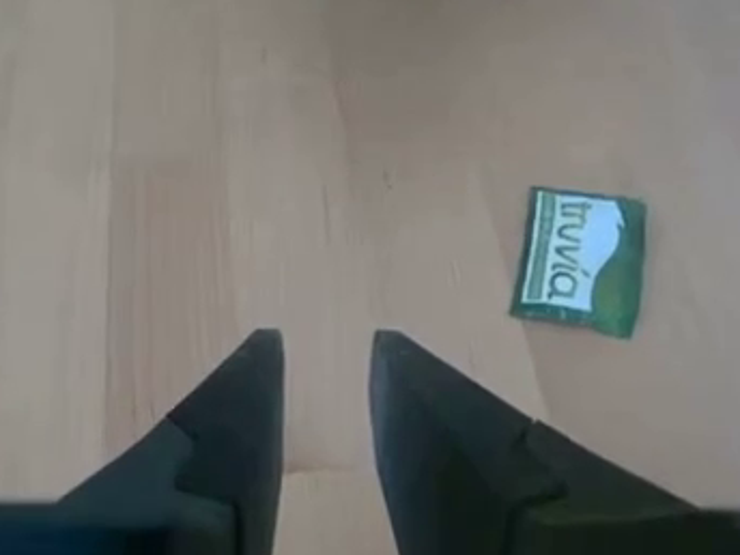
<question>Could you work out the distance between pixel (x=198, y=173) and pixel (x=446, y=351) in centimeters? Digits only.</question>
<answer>12</answer>
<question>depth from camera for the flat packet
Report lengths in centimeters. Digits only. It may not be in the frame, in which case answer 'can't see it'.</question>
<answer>25</answer>
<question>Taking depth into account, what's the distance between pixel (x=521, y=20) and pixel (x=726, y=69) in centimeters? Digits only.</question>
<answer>8</answer>
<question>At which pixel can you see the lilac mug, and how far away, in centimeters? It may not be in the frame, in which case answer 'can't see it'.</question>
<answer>can't see it</answer>
